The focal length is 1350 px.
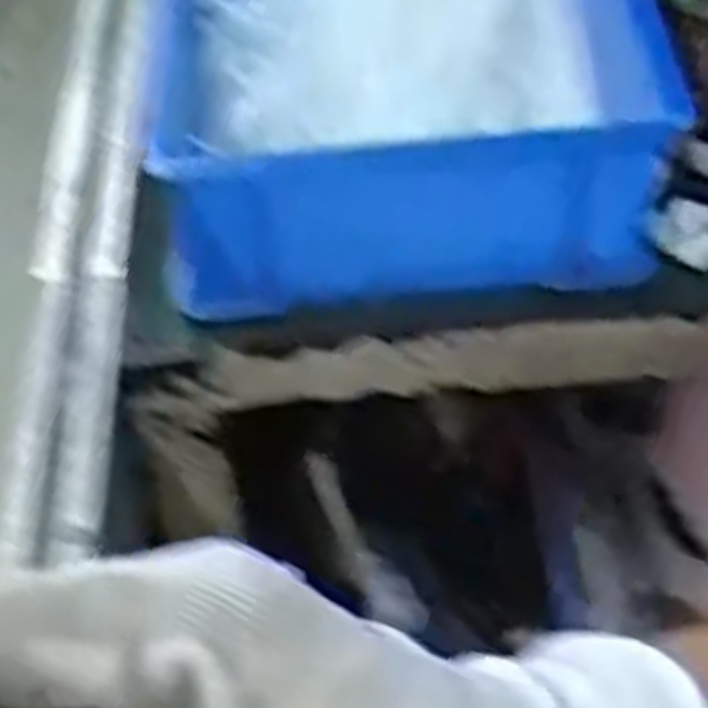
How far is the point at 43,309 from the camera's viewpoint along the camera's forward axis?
23.75 inches

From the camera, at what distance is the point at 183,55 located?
0.634 meters

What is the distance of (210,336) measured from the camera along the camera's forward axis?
1.830 ft

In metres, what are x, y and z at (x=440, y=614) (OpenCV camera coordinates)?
(0.053, 0.161, 0.825)

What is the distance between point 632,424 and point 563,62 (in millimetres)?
368

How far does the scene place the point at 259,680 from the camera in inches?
8.57

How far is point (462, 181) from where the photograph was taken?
20.75 inches

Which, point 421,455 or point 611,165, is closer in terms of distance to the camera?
point 611,165

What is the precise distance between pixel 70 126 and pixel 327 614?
49.5cm

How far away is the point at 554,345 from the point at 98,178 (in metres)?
0.235

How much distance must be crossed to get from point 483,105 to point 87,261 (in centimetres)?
19.5

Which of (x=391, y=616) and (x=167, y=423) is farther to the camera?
(x=391, y=616)

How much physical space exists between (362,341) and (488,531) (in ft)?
1.127

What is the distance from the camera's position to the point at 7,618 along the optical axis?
20.8 centimetres

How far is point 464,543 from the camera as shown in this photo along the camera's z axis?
85.8 centimetres

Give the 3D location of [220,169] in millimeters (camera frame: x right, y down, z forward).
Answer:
(-50, -68, 511)

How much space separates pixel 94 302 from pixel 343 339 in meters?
0.125

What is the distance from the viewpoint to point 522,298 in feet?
1.849

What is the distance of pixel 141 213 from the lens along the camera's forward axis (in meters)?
0.620

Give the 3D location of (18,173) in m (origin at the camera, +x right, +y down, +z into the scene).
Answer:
(-0.166, -0.089, 0.671)

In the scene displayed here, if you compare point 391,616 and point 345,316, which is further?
point 391,616
